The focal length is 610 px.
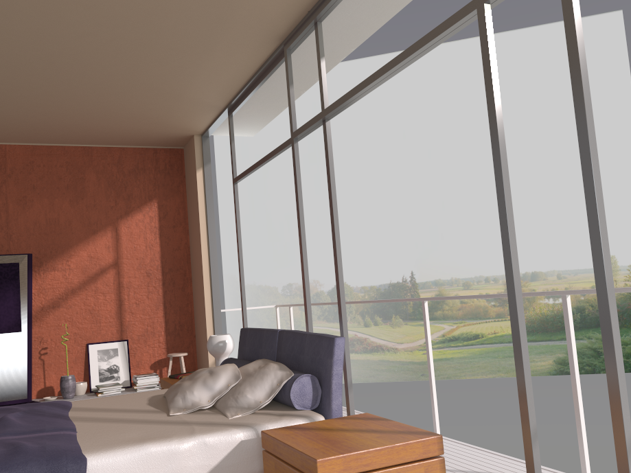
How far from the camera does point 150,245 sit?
738cm

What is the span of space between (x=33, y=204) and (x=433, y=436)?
5.90m

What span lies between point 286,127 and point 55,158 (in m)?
18.3

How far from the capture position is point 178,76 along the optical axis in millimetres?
5311

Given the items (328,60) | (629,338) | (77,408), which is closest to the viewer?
(77,408)

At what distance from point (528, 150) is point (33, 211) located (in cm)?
1922

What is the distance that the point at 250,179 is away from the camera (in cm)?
2520

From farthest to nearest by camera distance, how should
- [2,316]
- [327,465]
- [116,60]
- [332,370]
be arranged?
[2,316], [116,60], [332,370], [327,465]

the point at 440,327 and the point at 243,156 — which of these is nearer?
the point at 440,327

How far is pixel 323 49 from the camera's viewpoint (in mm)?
4310

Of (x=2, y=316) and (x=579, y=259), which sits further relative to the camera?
(x=579, y=259)

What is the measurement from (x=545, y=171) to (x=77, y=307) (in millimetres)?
19086

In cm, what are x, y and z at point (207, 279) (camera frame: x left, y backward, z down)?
(125, -702, 49)

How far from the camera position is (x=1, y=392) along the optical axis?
611 cm

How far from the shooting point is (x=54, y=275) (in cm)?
689

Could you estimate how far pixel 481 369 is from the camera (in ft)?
73.1

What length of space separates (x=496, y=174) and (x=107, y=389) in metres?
5.28

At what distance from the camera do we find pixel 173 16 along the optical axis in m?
4.20

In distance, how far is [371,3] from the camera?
14.1ft

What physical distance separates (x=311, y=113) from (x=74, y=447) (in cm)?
2282

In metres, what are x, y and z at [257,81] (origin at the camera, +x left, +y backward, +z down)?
(0.52, -5.49, -1.40)

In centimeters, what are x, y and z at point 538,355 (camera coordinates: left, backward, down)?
(-795, -2181, 424)

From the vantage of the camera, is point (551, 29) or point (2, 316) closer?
point (2, 316)
